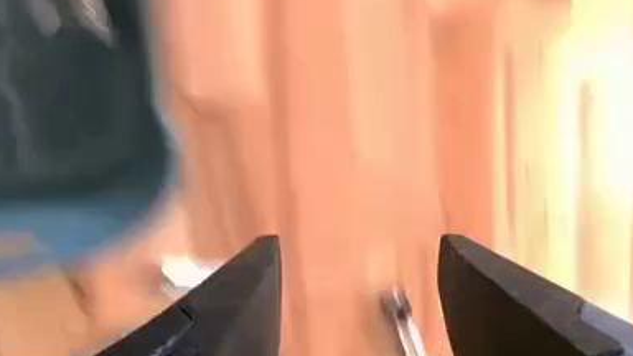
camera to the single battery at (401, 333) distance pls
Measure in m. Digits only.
0.299
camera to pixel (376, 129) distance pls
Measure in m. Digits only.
0.270
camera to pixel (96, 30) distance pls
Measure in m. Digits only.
0.222
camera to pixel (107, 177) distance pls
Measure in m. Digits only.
0.235
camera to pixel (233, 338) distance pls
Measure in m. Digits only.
0.067
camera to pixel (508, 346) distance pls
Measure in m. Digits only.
0.076
